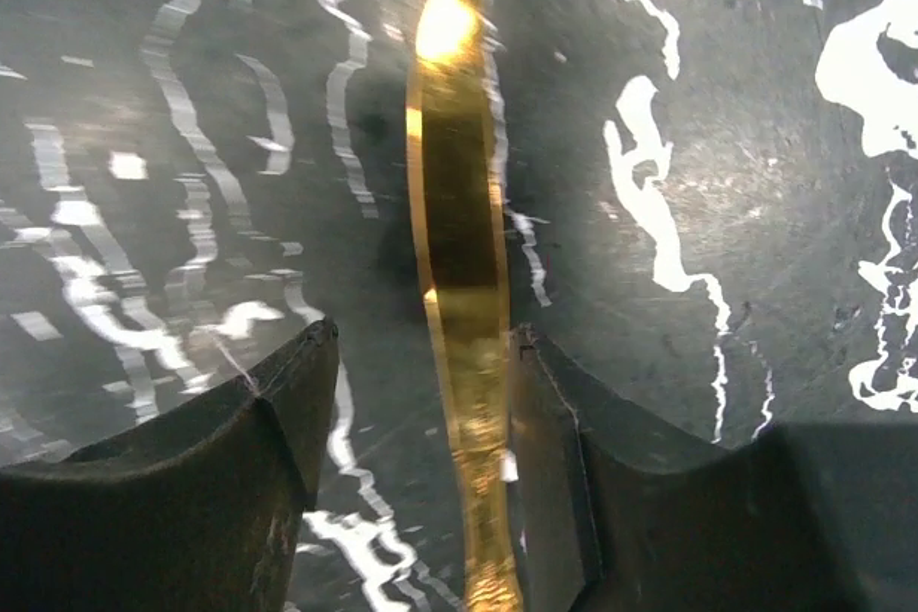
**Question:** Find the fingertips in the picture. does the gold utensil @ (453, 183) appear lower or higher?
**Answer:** higher

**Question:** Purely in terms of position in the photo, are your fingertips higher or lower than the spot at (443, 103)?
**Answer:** lower

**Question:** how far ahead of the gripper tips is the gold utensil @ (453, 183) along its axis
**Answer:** 2.7 centimetres

